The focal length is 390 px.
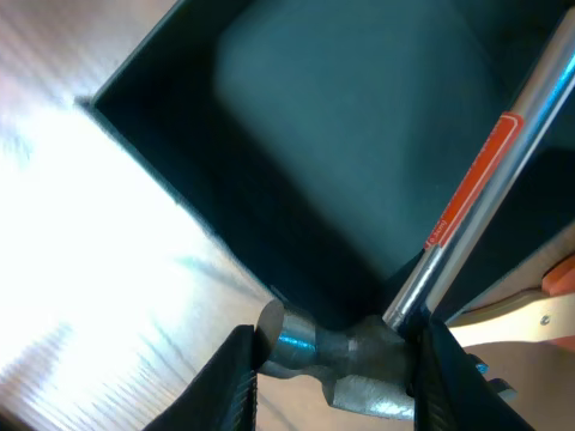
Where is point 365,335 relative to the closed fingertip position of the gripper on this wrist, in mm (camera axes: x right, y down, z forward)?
(14, -7, -7)

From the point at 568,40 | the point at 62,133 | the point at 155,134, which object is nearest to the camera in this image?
the point at 568,40

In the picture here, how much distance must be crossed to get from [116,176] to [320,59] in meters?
0.148

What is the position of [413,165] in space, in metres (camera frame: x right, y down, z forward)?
(0.083, -0.033, 0.252)

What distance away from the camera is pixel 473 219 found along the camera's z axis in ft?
0.271

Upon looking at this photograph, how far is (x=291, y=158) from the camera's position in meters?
0.250

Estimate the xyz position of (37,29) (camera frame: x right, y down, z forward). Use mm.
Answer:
(-144, -108, 229)

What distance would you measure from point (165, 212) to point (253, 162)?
6.7 centimetres

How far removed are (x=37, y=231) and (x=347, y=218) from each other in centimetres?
20.4

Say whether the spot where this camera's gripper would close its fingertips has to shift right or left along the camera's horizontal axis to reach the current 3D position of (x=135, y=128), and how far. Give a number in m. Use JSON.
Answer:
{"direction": "left", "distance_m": 0.081}

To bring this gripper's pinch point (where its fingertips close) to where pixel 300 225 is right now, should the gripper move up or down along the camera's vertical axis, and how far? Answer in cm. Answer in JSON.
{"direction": "up", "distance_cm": 2.8}

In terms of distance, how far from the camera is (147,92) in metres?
0.226

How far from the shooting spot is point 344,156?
25.0 cm

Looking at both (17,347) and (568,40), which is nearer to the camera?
(568,40)

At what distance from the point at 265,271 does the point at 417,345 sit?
12.7 centimetres

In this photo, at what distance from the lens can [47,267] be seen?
26.6cm

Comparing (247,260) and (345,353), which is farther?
(247,260)

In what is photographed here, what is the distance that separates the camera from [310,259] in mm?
266

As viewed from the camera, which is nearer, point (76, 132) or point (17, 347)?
point (76, 132)

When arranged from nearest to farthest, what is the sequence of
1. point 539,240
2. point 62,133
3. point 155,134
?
1. point 539,240
2. point 155,134
3. point 62,133

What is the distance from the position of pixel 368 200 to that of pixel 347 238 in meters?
0.029

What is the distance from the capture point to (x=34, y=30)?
0.229m

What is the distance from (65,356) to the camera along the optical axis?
11.16 inches

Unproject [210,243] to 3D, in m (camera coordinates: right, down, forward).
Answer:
(-0.052, 0.019, 0.265)

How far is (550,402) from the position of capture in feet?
1.005

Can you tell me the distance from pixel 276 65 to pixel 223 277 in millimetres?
143

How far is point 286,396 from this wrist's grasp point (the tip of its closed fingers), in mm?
227
